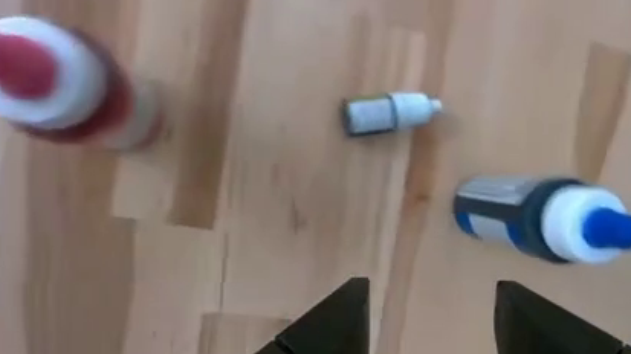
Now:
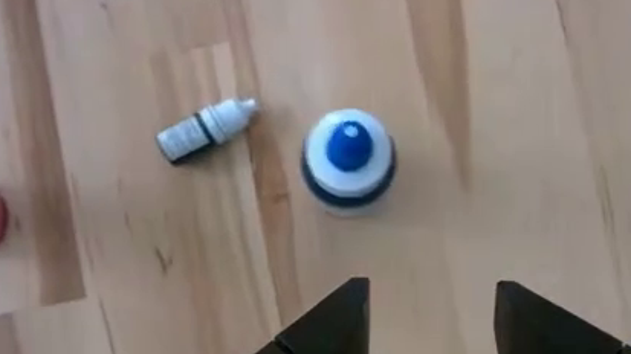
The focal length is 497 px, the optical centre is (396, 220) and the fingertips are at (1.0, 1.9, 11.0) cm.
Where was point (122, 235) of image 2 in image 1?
[266, 181]
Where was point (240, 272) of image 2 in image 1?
[365, 255]
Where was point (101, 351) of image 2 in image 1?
[211, 286]
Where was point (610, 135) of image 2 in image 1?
out of view
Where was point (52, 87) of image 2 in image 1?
[248, 8]
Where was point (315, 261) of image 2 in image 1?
[432, 268]
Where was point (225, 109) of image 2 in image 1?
[417, 101]
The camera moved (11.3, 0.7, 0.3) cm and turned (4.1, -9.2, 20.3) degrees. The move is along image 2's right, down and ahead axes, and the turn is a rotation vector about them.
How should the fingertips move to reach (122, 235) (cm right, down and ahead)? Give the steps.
Match in image 1: (266, 181)
Lens distortion: small
With the camera's turn undone = (266, 181) rotated by (-4.1, 9.2, -20.3) degrees = (348, 249)
Parallax in x = 348 - 122 = 226 px
Pixels from centre = 348 - 396 = -48 px
Depth = (focal length * move right - pixels from centre * move ahead) / parallax = (497 * 11.3 - (-48) * 0.3) / 226 = (5616.1 - (-14.4)) / 226 = 5630.5 / 226 = 24.9 cm
Right of the camera ≈ -13.9 cm
Down from the camera ≈ 0.8 cm
Offset = (right, down, depth) - fingertips = (-13.9, 0.8, 24.9) - (1.0, 1.9, 11.0) = (-14.9, -1.1, 13.9) cm
Between the fingers? no
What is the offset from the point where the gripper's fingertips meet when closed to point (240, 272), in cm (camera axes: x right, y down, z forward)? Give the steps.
Match in image 1: (365, 255)
Lens distortion: small
With the camera's turn undone = (365, 255) rotated by (-4.1, 9.2, -20.3) degrees = (464, 285)
Parallax in x = 464 - 240 = 224 px
Pixels from centre = 464 - 396 = 68 px
Depth = (focal length * move right - pixels from centre * move ahead) / parallax = (497 * 11.3 - 68 * 0.3) / 224 = (5616.1 - 20.4) / 224 = 5595.7 / 224 = 25.0 cm
Right of the camera = (x - centre x) * depth / focal length = (240 - 396) * 25.0 / 497 = -7.8 cm
Down from the camera = (y - centre y) * depth / focal length = (272 - 220) * 25.0 / 497 = 2.6 cm
Offset = (right, down, depth) - fingertips = (-7.8, 2.6, 25.0) - (1.0, 1.9, 11.0) = (-8.8, 0.7, 14.0) cm
Between the fingers? no
